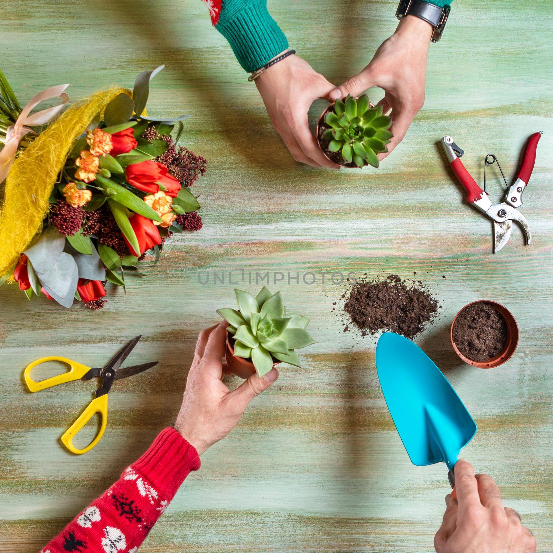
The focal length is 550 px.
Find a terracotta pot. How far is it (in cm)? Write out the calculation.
Position in the image: (323, 129)
Endpoints: (328, 104), (336, 162)
Size in the image = √((336 − 328)² + (162 − 104)²) = 59 px
True size ≈ 7.2 cm
Depth = focal length × true size ÷ size in the image = 550 × 7.2 ÷ 59 = 67.1 cm
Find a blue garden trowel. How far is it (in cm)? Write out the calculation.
Position in the image: (422, 404)
Endpoints: (385, 332), (455, 483)
Size in the image = √((455 − 385)² + (483 − 332)²) = 166 px
True size ≈ 21.7 cm
Depth = focal length × true size ÷ size in the image = 550 × 21.7 ÷ 166 = 71.9 cm
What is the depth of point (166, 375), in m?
0.761
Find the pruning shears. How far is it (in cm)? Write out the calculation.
Position in the image: (99, 395)
Endpoints: (62, 436), (140, 337)
Size in the image = √((140 − 62)² + (436 − 337)²) = 126 px
True size ≈ 17.1 cm
Depth = focal length × true size ÷ size in the image = 550 × 17.1 ÷ 126 = 74.6 cm
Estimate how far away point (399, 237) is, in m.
0.766
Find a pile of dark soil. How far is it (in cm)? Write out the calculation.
Position in the image: (391, 306)
Endpoints: (344, 303), (437, 309)
Size in the image = √((437 − 344)² + (309 − 303)²) = 93 px
True size ≈ 12.7 cm
Depth = focal length × true size ÷ size in the image = 550 × 12.7 ÷ 93 = 75.1 cm
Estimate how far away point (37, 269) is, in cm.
61.6
